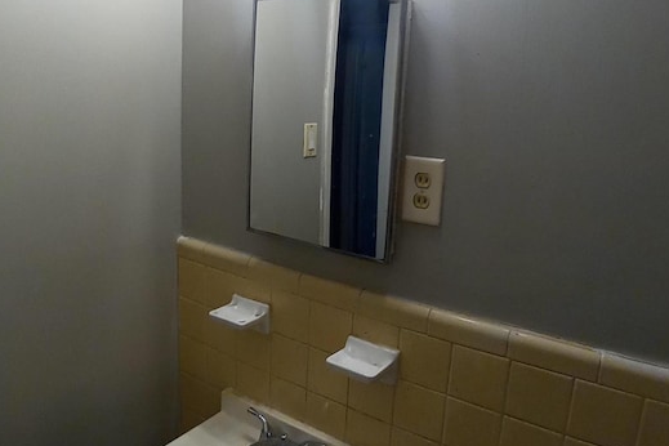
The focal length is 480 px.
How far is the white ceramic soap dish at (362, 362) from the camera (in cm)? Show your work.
Opposite edges: (333, 353), (394, 371)
Physical size ≈ 13.3 cm
Apparent size = √((394 − 333)² + (371 − 353)²) = 64 px
Depth = focal length × physical size / apparent size = 480 × 13.3 / 64 = 99.8 cm
